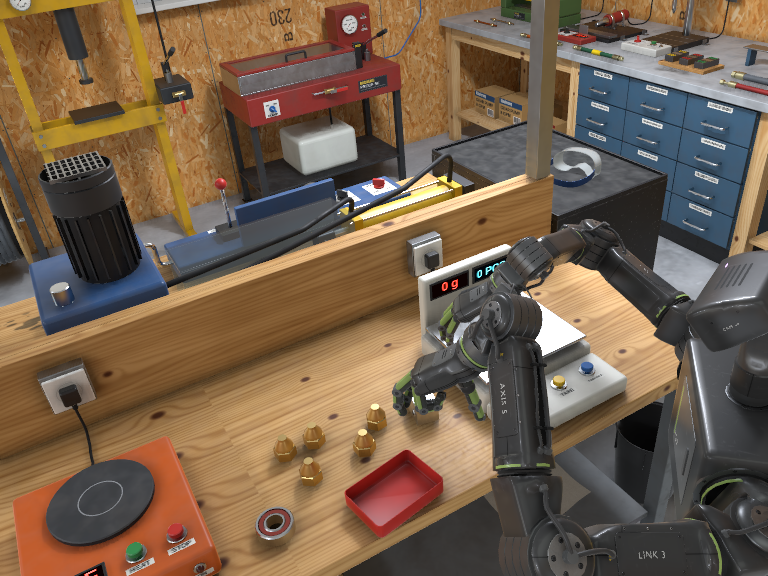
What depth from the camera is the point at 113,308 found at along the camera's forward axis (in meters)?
1.551

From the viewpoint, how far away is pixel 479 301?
1259mm

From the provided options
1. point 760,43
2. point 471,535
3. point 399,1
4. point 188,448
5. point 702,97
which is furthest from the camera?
point 399,1

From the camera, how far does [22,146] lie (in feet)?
12.621

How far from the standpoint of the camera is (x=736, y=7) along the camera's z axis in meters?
3.658

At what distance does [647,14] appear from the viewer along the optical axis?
4166mm

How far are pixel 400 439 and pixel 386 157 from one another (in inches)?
127.02

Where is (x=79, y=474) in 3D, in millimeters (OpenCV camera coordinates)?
(-580, 355, 1283)

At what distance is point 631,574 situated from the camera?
31.47 inches

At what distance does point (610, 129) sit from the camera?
3679mm

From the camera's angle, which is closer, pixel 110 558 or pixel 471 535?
pixel 110 558

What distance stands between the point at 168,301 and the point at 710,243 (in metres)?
2.893

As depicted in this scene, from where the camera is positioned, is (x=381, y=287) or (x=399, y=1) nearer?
(x=381, y=287)

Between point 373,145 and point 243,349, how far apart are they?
318.7cm

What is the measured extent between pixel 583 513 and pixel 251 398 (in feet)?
3.370

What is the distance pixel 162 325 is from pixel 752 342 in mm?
1152

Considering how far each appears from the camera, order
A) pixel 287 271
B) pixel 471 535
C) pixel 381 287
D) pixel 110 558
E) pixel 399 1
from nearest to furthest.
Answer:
pixel 110 558 → pixel 287 271 → pixel 381 287 → pixel 471 535 → pixel 399 1

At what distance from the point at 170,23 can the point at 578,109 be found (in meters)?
2.422

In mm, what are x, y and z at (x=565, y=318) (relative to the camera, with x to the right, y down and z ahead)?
(459, 77, 1704)

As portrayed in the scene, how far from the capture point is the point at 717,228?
3287mm

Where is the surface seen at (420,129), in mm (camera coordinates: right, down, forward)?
(279, -1214, 5155)

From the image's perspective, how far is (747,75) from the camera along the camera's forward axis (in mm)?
3069
